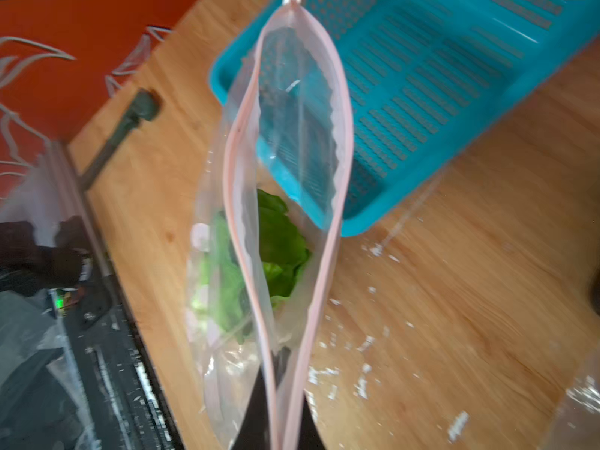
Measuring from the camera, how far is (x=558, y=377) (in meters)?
0.259

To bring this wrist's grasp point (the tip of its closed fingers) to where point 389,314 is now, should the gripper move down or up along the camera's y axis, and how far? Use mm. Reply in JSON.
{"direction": "down", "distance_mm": 46}

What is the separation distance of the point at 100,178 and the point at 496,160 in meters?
0.635

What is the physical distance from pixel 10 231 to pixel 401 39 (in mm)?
594

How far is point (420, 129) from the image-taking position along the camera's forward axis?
1.078 ft

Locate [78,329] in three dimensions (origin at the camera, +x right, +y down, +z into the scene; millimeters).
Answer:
(-383, 168, 405)

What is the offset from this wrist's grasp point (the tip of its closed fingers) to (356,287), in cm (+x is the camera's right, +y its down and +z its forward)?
(7.4, 2.1, 21.8)

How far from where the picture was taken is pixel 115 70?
515 mm

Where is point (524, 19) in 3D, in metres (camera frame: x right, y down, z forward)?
(0.264, -0.227, 0.319)

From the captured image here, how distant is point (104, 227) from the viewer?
436 mm

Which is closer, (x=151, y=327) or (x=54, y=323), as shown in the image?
(x=151, y=327)

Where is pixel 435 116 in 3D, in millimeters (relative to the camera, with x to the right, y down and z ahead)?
(167, -127, 327)

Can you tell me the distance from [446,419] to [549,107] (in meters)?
0.329

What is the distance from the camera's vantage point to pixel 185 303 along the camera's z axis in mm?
367

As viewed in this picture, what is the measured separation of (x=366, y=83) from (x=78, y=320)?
1.922 ft

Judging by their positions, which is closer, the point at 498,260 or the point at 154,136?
the point at 498,260

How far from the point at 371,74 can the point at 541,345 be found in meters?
0.343

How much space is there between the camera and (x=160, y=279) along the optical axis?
1.263ft

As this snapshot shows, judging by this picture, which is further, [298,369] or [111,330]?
[111,330]

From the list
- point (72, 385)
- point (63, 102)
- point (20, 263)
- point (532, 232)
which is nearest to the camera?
point (532, 232)

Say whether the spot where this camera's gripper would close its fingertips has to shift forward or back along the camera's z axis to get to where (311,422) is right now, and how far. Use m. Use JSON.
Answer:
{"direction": "back", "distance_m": 0.031}

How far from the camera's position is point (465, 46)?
33.3 cm

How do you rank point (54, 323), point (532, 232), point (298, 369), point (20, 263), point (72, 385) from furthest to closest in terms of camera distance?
point (54, 323), point (72, 385), point (20, 263), point (532, 232), point (298, 369)

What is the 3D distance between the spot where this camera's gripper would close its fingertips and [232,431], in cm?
26.9

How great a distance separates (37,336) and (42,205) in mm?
252

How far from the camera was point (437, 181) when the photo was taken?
314 millimetres

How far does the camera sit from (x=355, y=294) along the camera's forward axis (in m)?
0.313
